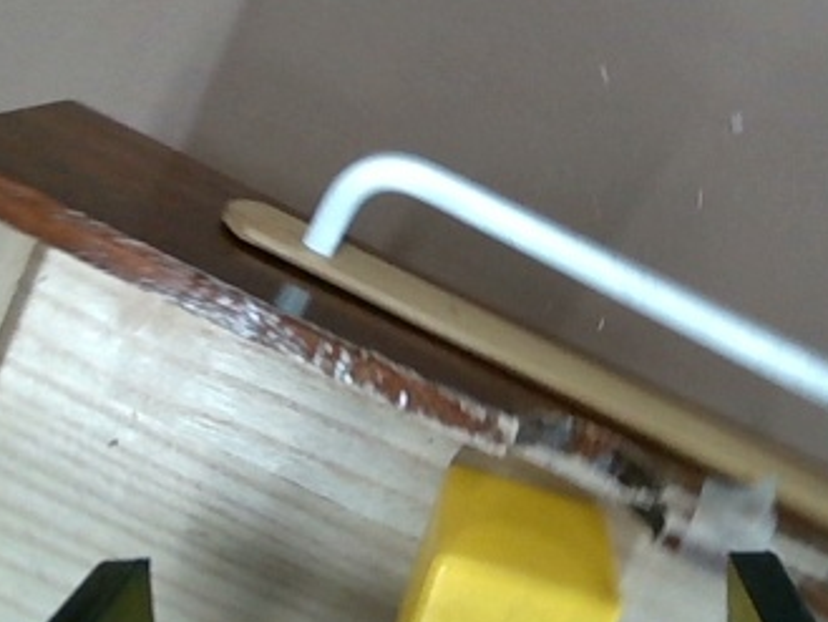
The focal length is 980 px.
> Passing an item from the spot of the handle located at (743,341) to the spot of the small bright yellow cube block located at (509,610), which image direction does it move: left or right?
left
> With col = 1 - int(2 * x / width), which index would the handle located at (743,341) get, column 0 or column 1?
column 0
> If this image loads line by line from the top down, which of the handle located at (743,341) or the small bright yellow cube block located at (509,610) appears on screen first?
the handle
